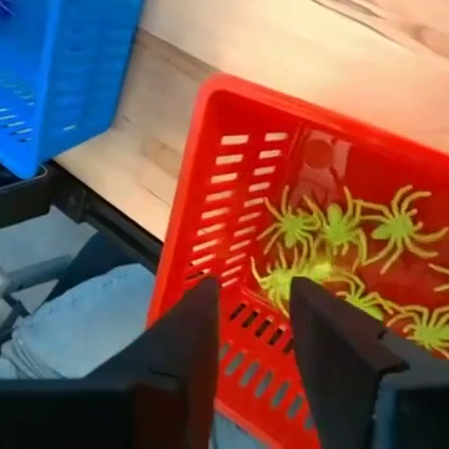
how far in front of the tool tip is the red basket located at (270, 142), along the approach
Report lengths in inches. About 2.4 inches along the axis.
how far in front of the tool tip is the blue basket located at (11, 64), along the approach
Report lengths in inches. About 6.3 inches along the axis.
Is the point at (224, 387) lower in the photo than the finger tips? Yes.
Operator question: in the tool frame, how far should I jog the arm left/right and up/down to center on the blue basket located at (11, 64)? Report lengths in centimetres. In the end effector's frame, pointing the fingers straight at the blue basket located at (11, 64) calls for a shift of 13.4 centimetres left and 6.1 centimetres up.
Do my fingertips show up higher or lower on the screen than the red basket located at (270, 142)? In the shot, the fingertips appear lower than the red basket located at (270, 142).
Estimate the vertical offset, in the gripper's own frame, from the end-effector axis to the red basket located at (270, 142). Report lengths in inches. The up/down move of the end effector in its own frame that lines it up with the red basket located at (270, 142) is 1.2 inches up.
